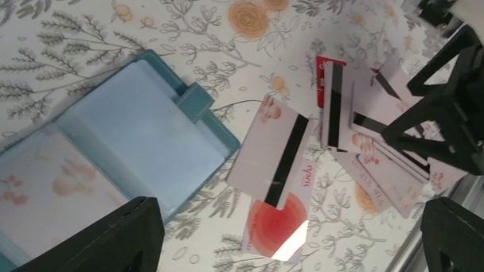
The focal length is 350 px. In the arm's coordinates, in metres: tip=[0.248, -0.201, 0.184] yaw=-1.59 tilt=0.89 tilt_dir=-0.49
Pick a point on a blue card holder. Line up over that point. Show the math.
Blue card holder: pixel (197, 129)
Going straight down, the gripper lands at: (175, 213)
Error right in the image ≈ 0.009 m
Error up in the image ≈ 0.058 m
Image right, in the arm's axes = (cos(yaw), sin(yaw)) = (cos(-1.59), sin(-1.59)) = (-0.019, -1.000)
Image up, in the arm's axes = (-sin(yaw), cos(yaw)) = (1.000, -0.019)
Move = error right * image right + error up * image up = 0.009 * (-0.019, -1.000) + 0.058 * (1.000, -0.019) = (0.058, -0.010) m
New position = tip + move = (0.248, -0.201) + (0.058, -0.010) = (0.306, -0.211) m
Distance to move = sqrt(0.058^2 + (-0.010)^2) = 0.059 m
Already lined up (within 0.02 m)? 0.059 >= 0.02, so no
